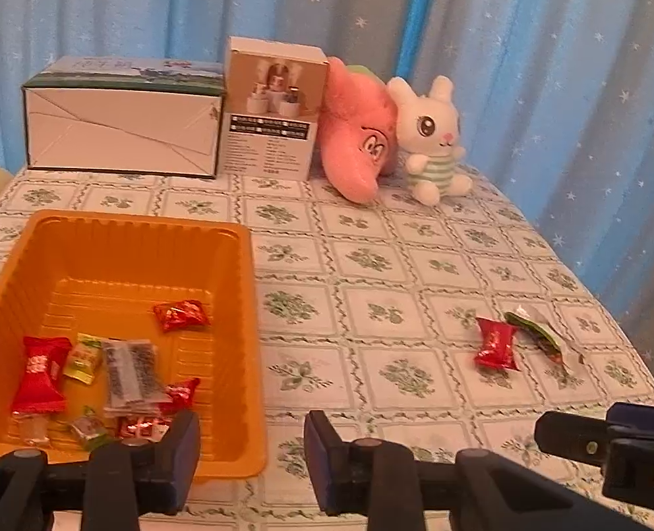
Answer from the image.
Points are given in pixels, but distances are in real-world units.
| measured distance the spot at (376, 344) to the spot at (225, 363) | 16 centimeters |
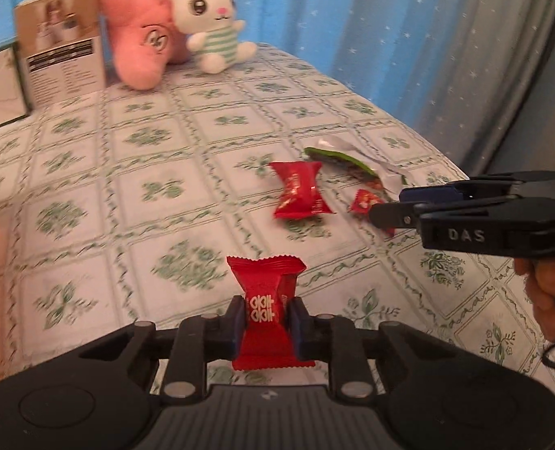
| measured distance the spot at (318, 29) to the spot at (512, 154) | 89 centimeters |
